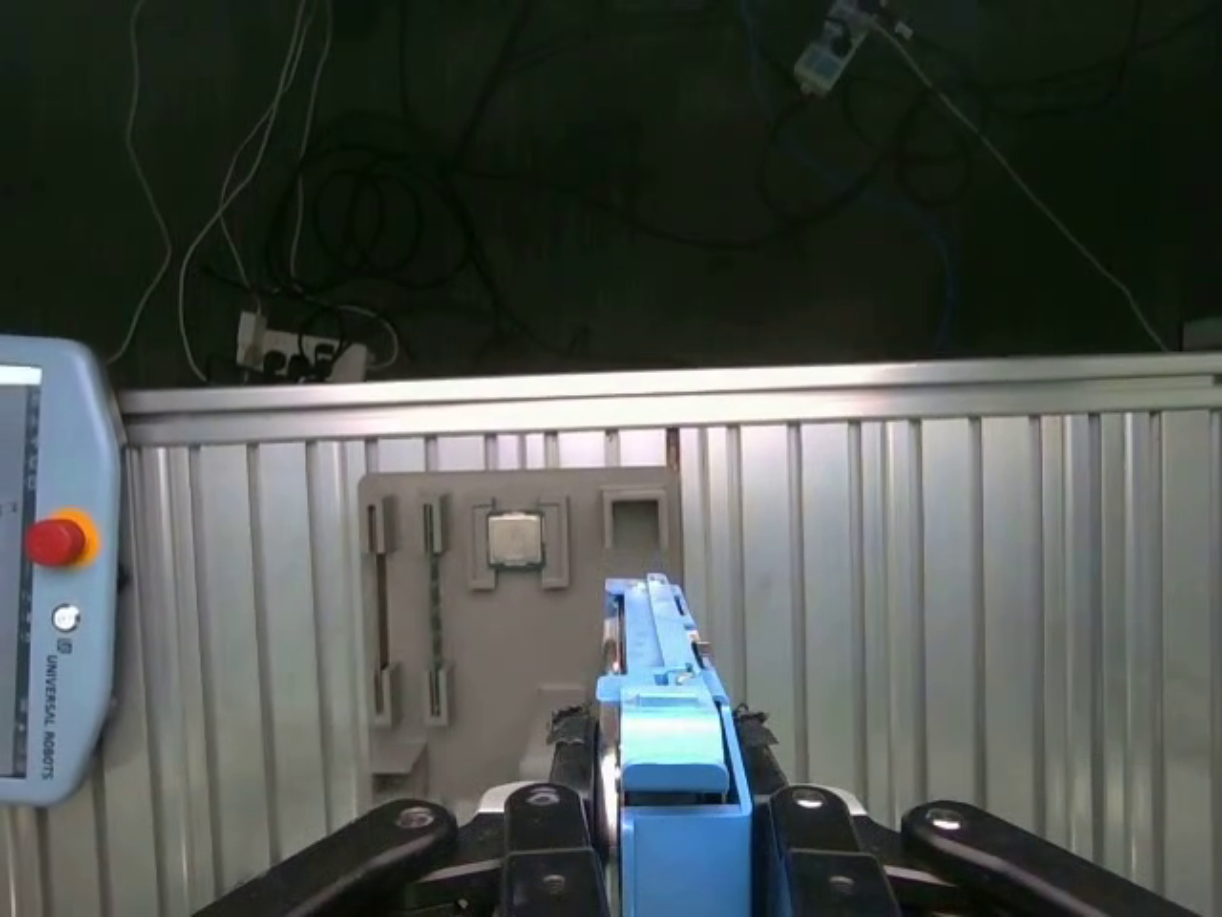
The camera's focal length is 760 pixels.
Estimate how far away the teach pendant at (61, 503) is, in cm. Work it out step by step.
Real span ≈ 29.0 cm
Edge pixels: (61, 341), (61, 801)
Apparent span = 801 − 341 = 460 px
Depth = focal length × real span ÷ apparent span = 760 × 29.0 ÷ 460 = 47.9 cm
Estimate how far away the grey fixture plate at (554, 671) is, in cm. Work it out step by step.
Real span ≈ 19.0 cm
Edge pixels: (519, 471), (526, 760)
Apparent span = √((526 − 519)² + (760 − 471)²) = 289 px
Depth = focal length × real span ÷ apparent span = 760 × 19.0 ÷ 289 = 50.0 cm
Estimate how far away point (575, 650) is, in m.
0.494
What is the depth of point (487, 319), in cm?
131.8
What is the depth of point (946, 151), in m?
1.296
